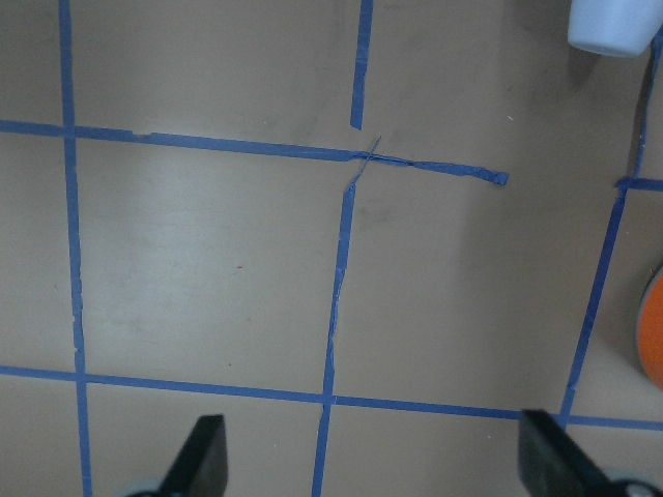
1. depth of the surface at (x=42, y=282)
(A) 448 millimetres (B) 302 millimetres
A
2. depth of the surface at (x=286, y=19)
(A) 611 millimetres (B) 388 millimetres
B
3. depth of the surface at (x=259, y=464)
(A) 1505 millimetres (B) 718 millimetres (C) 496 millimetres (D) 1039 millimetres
C
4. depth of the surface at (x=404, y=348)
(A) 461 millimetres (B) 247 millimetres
A
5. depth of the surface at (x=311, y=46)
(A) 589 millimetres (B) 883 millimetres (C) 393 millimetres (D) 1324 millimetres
C
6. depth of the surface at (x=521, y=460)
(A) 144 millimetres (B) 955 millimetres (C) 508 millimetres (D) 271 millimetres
A
